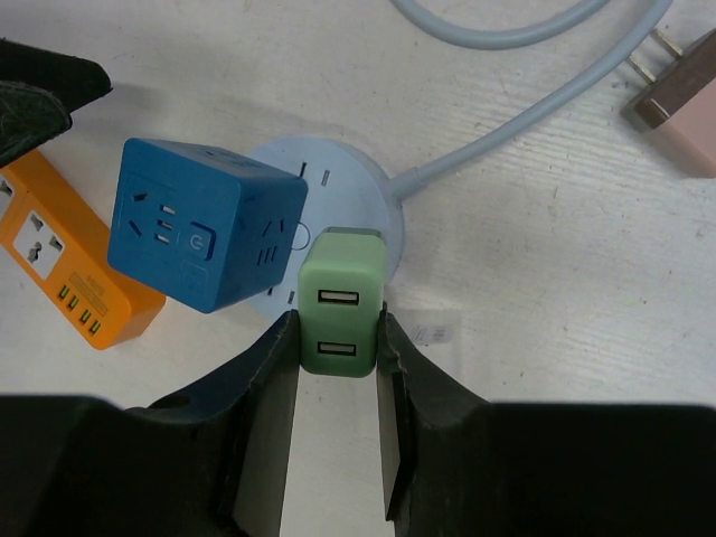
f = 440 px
pixel [225, 151] to pixel [289, 322] straight line (cm) ... 11.9
pixel [563, 265] to pixel [380, 96] straight line (cm) ... 12.7
pixel [176, 170] to pixel [163, 367] straight line (cm) ... 18.6
pixel [380, 96] depth (from camera) (cm) ... 22.9
